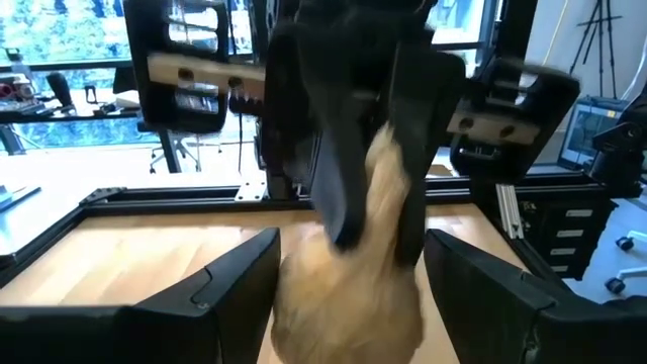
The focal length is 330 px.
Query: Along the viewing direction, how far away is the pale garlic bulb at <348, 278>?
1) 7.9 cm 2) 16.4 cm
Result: 1
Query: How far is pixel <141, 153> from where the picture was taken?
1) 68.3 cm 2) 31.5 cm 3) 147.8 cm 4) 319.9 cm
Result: 4
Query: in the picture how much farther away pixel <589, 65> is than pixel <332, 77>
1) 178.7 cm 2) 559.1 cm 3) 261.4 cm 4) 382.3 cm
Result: 3
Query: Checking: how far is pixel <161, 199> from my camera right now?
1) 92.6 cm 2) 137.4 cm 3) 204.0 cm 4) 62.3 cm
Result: 4
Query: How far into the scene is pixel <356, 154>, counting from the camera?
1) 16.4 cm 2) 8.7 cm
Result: 2
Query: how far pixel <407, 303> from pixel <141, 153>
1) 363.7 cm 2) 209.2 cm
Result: 1
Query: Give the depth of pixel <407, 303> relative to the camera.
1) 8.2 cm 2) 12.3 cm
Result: 1
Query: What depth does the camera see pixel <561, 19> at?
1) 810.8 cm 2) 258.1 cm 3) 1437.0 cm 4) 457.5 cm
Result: 2
